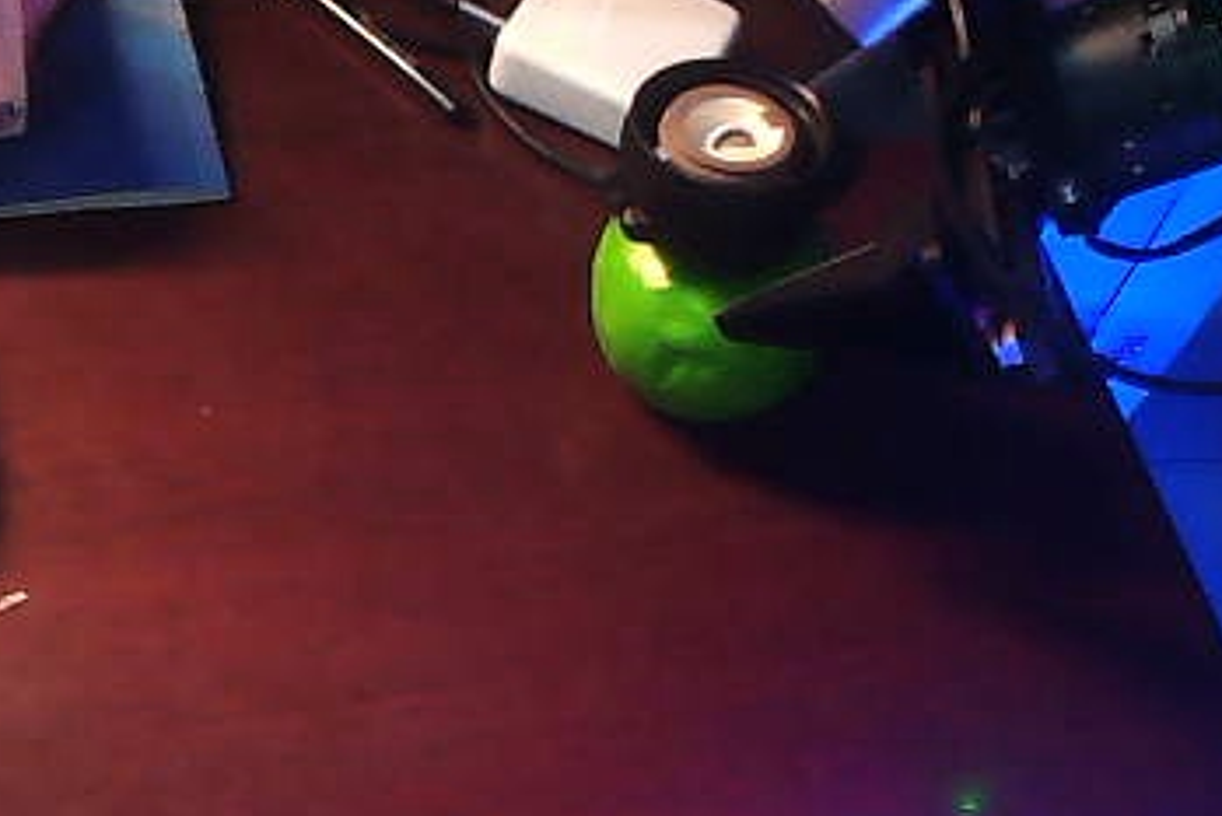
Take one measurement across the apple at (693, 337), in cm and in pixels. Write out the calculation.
True span ≈ 7.3 cm
Edges: (594, 301), (808, 379)
Span in the image = sqrt((808 - 594)^2 + (379 - 301)^2) = 228 px
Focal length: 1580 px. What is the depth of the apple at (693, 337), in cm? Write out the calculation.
Depth = focal length * true span / span in the image = 1580 * 7.3 / 228 = 50.6 cm
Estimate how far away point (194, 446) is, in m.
0.488
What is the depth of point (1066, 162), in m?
0.441
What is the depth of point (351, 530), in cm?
48.3
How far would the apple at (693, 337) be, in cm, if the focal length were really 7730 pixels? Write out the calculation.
Depth = focal length * true span / span in the image = 7730 * 7.3 / 228 = 247.5 cm
